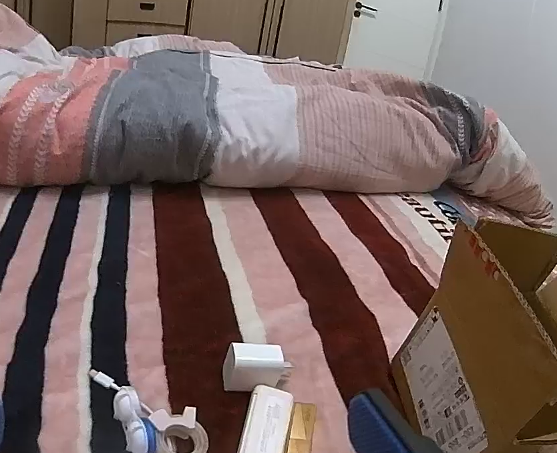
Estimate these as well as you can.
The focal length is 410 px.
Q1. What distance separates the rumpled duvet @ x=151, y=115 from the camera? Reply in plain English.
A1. Around 55.3 cm.

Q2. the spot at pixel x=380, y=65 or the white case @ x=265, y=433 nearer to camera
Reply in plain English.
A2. That would be the white case @ x=265, y=433.

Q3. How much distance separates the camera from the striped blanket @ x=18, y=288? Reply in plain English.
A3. About 35.4 cm.

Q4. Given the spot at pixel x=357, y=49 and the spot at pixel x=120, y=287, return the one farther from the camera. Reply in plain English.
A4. The spot at pixel x=357, y=49 is deeper.

